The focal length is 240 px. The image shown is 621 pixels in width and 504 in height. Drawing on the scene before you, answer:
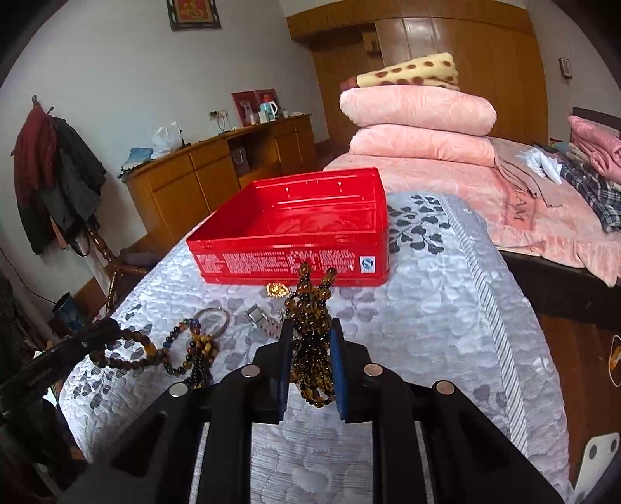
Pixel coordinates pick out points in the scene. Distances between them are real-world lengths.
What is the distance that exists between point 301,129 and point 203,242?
2.702 meters

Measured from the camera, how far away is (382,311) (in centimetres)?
21.9

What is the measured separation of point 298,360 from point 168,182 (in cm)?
167.0

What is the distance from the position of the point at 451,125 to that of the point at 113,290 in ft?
6.687

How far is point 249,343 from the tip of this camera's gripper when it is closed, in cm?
11.3

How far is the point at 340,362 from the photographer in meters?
0.085

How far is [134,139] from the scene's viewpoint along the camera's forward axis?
52.30 inches

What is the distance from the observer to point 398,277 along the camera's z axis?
25.2cm

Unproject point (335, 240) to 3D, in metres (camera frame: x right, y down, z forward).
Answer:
(0.023, -0.022, 0.224)

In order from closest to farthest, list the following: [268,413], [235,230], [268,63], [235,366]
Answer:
[268,413] < [235,366] < [235,230] < [268,63]

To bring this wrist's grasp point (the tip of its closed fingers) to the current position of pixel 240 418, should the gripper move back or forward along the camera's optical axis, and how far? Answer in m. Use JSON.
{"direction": "back", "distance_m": 0.074}

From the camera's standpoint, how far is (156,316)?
267 millimetres

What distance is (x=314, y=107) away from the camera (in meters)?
3.334

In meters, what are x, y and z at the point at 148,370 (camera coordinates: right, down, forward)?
(-0.176, 0.115, 0.196)

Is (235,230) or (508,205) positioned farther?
(508,205)

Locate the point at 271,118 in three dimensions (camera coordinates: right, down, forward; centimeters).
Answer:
(-40.0, -148.7, 208.4)

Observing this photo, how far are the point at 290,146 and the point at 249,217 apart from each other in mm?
2281

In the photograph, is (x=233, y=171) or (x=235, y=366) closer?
(x=235, y=366)

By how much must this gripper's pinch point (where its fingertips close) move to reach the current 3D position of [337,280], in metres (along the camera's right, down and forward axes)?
(0.028, -0.019, 0.124)

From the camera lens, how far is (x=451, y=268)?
24.4 centimetres

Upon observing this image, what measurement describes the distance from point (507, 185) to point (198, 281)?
2.924 ft

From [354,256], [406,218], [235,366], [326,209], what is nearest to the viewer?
[235,366]

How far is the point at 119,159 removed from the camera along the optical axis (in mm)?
1270

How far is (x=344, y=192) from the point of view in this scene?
41.8 cm

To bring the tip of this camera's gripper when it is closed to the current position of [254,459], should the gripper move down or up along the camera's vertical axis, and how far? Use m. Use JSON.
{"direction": "down", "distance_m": 0.102}

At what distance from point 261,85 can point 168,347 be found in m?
3.152

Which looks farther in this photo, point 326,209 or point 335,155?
point 335,155
